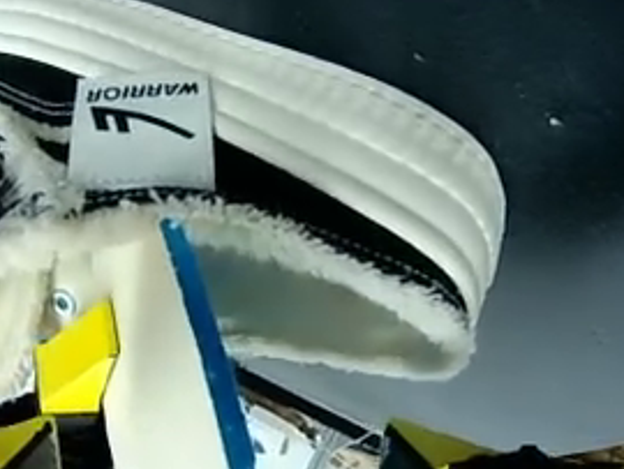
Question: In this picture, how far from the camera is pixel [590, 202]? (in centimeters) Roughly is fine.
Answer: I'd say 12 cm.

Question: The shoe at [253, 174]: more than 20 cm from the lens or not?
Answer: No

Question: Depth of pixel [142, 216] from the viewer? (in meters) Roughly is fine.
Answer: Close to 0.10 m.

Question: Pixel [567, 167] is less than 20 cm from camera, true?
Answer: Yes

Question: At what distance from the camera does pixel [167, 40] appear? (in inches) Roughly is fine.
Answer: Pixel [167, 40] sits about 5 in away.

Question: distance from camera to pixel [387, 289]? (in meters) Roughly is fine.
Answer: It's roughly 0.11 m from the lens.

